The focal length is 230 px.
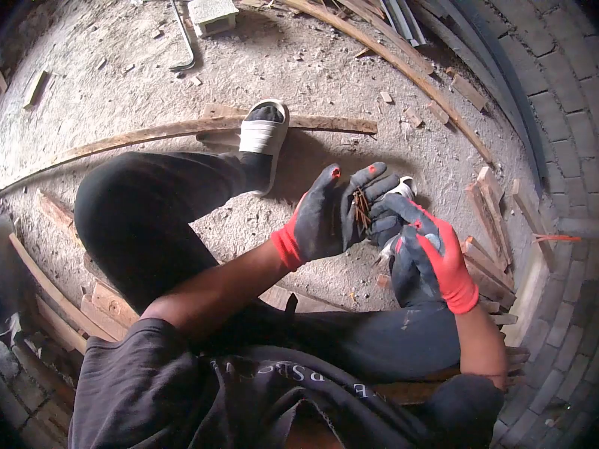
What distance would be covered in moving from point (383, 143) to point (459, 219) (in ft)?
1.645

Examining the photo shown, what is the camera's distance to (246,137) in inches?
22.35

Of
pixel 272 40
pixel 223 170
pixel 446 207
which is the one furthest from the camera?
pixel 446 207

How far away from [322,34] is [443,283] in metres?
0.961

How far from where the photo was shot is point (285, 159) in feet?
2.259

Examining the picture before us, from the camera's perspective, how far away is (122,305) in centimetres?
47.6

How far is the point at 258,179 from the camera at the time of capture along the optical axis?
23.10 inches

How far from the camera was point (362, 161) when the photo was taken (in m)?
0.747

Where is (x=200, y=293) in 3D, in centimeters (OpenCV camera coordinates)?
(-13.5, 9.4, 28.2)

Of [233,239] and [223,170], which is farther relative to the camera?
[233,239]

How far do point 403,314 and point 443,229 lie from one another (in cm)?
22.3

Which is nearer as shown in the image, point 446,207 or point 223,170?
point 223,170

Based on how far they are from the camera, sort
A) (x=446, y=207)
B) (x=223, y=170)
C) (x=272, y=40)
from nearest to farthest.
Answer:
(x=223, y=170) → (x=272, y=40) → (x=446, y=207)

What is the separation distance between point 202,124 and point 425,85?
85.9cm

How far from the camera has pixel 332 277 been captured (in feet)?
2.446

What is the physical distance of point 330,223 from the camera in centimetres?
32.0

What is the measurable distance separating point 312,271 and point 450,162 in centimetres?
75.0

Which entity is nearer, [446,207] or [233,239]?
[233,239]

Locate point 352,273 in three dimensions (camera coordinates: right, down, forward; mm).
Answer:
(180, 166, 756)

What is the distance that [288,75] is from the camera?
681 mm

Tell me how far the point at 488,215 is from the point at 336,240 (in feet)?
3.074

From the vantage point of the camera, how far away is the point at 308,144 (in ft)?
2.294

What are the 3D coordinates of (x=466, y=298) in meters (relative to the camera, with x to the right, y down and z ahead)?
(0.219, 0.097, 0.231)
